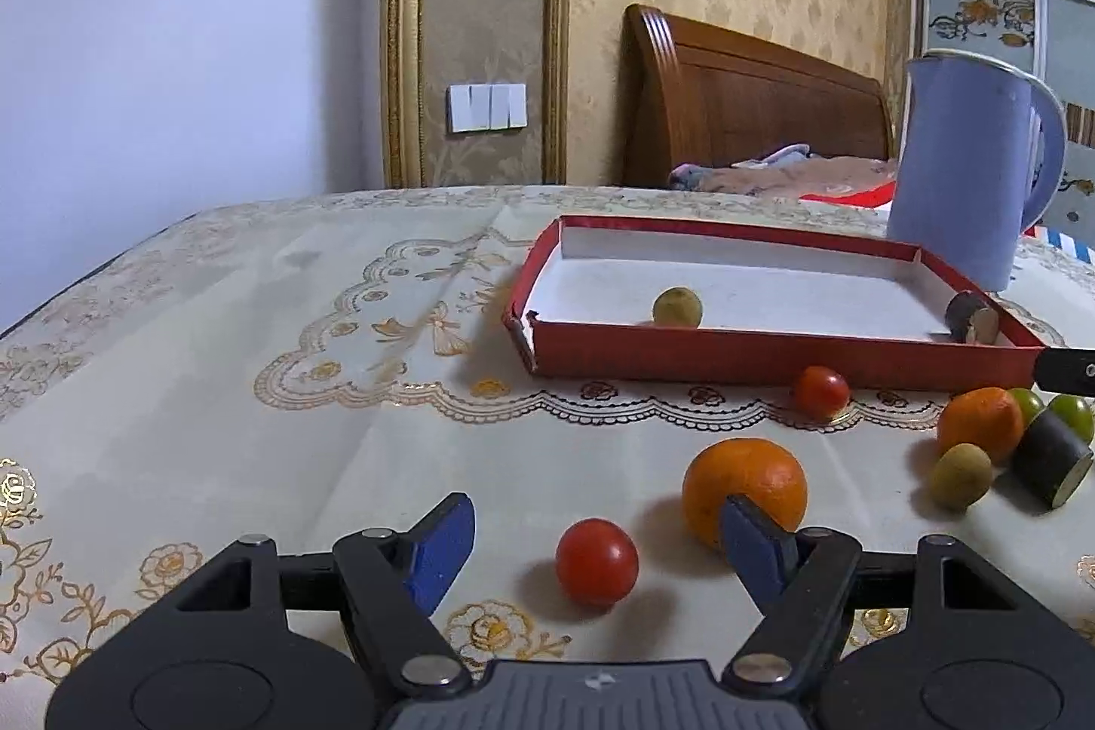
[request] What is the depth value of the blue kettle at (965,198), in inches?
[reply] The z-distance from the camera to the blue kettle at (965,198) is 17.5 in.
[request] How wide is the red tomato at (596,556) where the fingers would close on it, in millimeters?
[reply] A gripper closing on the red tomato at (596,556) needs an opening of about 24 mm.
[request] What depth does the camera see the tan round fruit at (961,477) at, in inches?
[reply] In camera coordinates, the tan round fruit at (961,477) has a depth of 7.7 in.
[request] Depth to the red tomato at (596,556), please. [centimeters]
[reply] The red tomato at (596,556) has a depth from the camera of 15.8 cm.
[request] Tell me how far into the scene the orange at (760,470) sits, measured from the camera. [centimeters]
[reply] The orange at (760,470) appears at a camera distance of 17.9 cm.
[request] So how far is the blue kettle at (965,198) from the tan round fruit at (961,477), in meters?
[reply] The blue kettle at (965,198) and the tan round fruit at (961,477) are 0.385 m apart.
